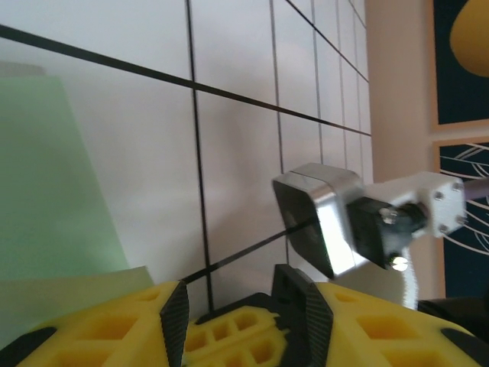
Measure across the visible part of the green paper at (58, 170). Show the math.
Real size ≈ 6.8 cm
Edge pixels: (54, 77), (64, 276)
Apparent size = √((64 - 54)² + (276 - 77)²) = 199 px
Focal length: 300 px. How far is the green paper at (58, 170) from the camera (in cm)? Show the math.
Depth = focal length × real size / apparent size = 300 × 6.8 / 199 = 10.3 cm
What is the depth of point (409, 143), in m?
0.599
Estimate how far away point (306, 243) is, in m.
0.139
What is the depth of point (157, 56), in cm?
14.0
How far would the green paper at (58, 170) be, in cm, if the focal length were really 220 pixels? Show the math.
Depth = focal length × real size / apparent size = 220 × 6.8 / 199 = 7.5 cm
